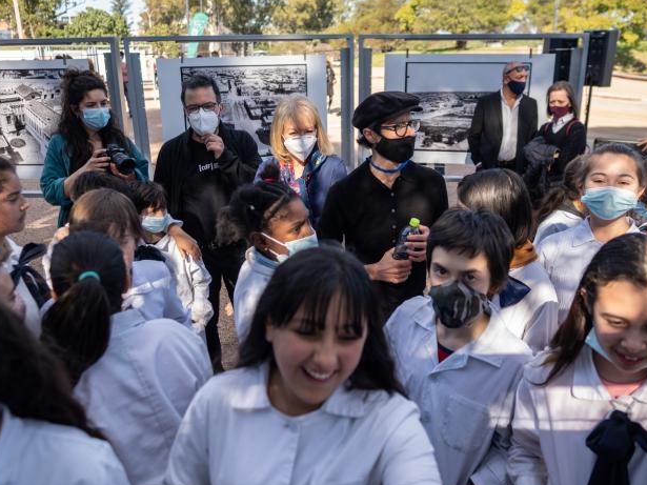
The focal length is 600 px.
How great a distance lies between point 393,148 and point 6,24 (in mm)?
52469

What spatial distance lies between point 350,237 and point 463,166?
9024mm

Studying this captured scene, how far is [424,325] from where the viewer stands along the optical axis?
6.69 feet

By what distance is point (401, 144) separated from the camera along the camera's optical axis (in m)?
3.16

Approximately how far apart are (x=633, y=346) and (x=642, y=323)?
76 millimetres

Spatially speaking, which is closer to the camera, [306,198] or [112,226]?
[112,226]

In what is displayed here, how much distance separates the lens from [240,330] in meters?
2.20

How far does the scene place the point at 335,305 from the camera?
4.39ft

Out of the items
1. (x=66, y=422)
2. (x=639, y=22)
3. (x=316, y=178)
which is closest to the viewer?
(x=66, y=422)

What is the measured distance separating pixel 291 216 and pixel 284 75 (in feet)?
12.2

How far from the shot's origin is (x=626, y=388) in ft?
5.52

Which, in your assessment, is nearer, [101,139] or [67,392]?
[67,392]

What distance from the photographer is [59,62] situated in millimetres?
5785

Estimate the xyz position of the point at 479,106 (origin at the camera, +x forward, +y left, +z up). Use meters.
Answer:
(5.69, -1.48, 1.29)

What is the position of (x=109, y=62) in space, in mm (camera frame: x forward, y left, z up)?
(5788, 2047, 1725)

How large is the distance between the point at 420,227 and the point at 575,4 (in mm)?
55723

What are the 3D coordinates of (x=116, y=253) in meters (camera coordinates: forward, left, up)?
(1.85, 0.64, -0.03)

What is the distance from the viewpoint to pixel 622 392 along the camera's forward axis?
66.1 inches

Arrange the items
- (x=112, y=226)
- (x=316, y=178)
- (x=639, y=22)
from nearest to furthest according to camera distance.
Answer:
(x=112, y=226) < (x=316, y=178) < (x=639, y=22)

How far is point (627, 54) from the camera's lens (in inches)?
1517

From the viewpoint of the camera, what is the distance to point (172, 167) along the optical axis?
3.91 meters

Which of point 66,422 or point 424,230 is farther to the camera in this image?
point 424,230

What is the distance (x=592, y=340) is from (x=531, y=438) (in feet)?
1.18
